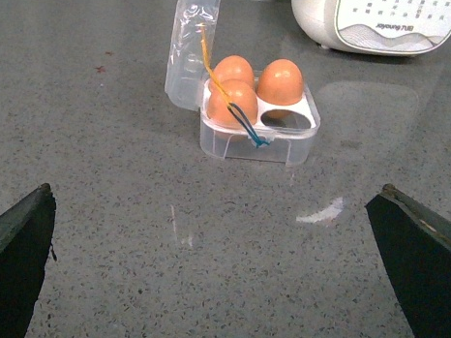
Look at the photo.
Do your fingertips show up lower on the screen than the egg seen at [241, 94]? yes
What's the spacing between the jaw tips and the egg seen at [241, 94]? ~22.1 cm
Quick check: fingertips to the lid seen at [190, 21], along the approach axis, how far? ~23.6 cm
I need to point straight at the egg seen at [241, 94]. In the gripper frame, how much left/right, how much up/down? right: 4.3 cm / down: 7.2 cm
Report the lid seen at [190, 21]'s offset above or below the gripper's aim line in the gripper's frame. down: 2.1 cm
